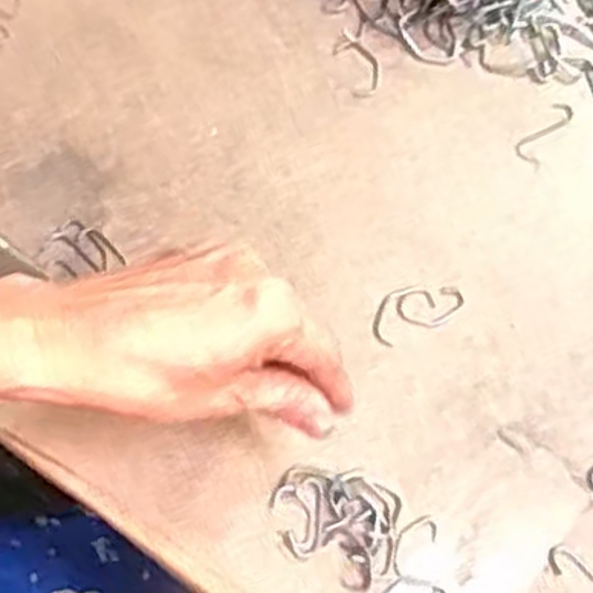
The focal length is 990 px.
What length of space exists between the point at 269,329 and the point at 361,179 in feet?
0.534

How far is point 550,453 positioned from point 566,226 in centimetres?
11.1

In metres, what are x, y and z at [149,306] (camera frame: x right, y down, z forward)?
(-0.051, 0.003, 0.339)

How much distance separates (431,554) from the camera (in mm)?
433

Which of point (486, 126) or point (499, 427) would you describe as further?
point (486, 126)

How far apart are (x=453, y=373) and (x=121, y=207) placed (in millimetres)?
173

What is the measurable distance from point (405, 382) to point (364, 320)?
3.4cm

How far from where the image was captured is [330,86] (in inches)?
19.90

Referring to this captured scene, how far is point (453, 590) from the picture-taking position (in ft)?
1.407

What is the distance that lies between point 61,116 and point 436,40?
19.4 cm

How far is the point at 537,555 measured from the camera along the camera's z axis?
43.9 centimetres

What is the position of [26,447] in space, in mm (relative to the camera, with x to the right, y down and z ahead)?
(-119, 67, 429)

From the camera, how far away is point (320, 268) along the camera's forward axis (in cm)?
47.2

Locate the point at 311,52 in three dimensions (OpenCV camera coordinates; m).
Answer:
(0.007, -0.124, 0.510)

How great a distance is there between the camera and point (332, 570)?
1.400ft

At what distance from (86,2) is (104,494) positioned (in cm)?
25.2

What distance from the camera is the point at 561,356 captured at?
0.471 metres

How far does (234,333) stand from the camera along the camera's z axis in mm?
343

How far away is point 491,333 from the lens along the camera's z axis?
1.546ft
